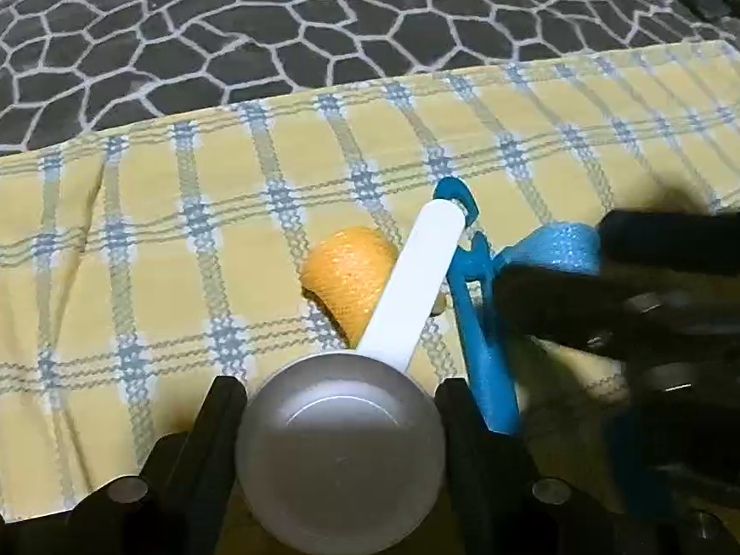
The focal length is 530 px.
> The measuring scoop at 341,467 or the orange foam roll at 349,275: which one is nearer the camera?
measuring scoop
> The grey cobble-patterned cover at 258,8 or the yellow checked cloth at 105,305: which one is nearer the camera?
yellow checked cloth
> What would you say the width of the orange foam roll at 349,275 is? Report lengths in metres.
0.023
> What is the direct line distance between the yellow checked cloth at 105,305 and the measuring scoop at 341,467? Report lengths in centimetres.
9.0
